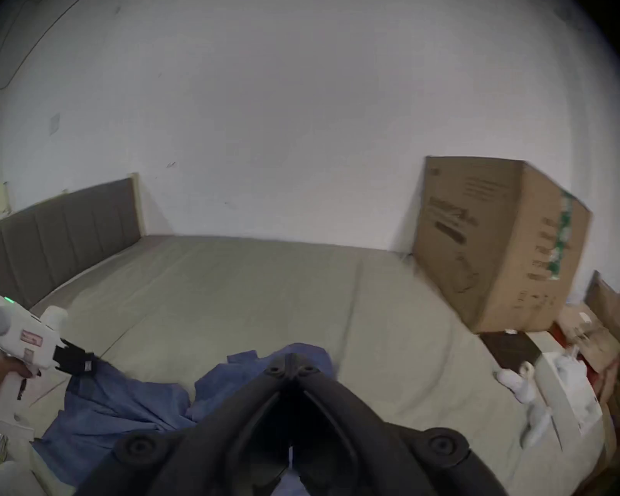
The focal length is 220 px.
Of the surface at (136,101) and the surface at (364,331), is the latter farther from the camera?
No.
I want the one farther from the camera, the surface at (192,242) or the surface at (336,373).
surface at (192,242)
How far off is the surface at (208,299) from whoever took this picture (centimeters)? Leave out the unit.
55.4
Let me know whether the surface at (364,255) is farther from the camera than 200 cm.
No.
Find the depth of the surface at (205,99). Measure in centimeters. Leave out the unit.
84.1
Between the surface at (364,255) and the surface at (205,99), how far is it (centimeters)? Leave out the unit.
107.5
